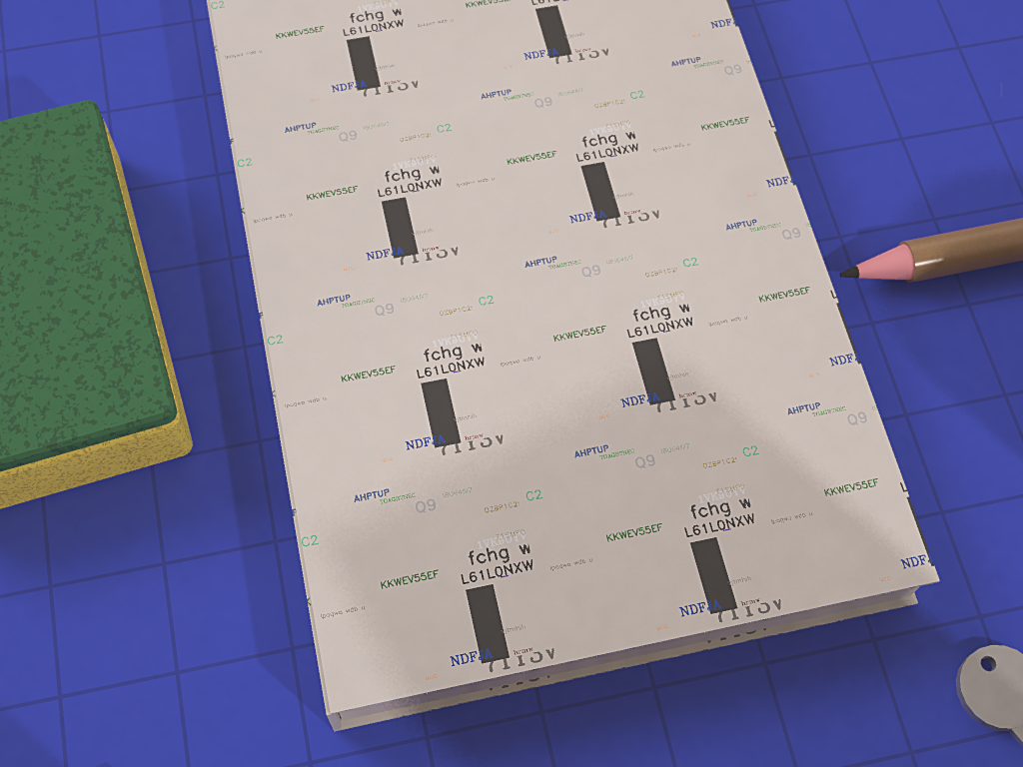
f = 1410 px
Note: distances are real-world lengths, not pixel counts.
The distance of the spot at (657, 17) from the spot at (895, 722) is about 0.213 meters.
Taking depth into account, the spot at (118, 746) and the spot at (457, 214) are 0.165 meters apart.
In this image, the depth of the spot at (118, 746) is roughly 0.348 meters.
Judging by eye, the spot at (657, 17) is 0.422 meters from the camera.
